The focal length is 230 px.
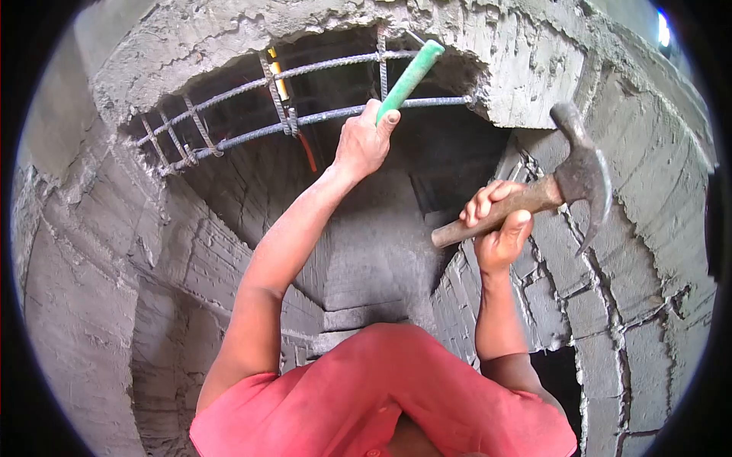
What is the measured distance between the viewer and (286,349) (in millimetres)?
1079

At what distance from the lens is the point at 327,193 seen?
1.139 feet

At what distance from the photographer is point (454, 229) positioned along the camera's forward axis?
33.8 centimetres

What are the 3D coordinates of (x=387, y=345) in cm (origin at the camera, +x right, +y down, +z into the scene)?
(3.1, 19.5, 33.9)

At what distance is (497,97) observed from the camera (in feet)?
1.19

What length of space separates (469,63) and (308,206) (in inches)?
15.47

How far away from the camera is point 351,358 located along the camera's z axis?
294mm

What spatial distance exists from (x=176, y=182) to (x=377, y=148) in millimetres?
537

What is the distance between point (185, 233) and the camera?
492 millimetres

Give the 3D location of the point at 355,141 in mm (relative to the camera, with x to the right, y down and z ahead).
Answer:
(-19, -124, 334)

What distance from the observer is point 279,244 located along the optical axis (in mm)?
333

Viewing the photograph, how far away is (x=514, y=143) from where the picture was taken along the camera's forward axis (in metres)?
0.69

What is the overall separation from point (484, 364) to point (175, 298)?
2.481 feet

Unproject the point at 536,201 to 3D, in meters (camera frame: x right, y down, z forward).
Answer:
(0.163, -0.022, 0.182)

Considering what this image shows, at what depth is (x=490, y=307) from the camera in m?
0.31

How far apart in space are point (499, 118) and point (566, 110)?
0.34m

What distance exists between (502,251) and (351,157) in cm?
24.6
